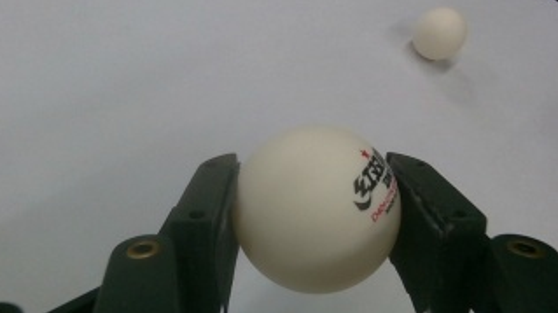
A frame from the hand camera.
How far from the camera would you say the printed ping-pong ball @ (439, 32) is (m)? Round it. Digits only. 0.28
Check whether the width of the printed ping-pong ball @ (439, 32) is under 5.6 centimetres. yes
